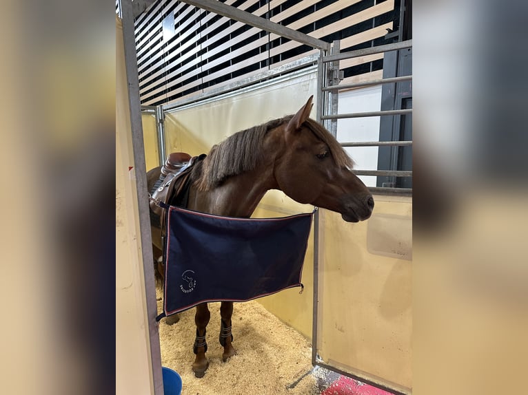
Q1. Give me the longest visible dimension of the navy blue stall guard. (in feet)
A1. 2.9 feet

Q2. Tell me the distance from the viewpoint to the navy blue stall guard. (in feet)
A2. 6.2 feet

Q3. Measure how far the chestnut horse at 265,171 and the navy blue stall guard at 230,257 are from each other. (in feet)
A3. 2.1 feet

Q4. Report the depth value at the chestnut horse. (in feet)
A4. 6.9 feet

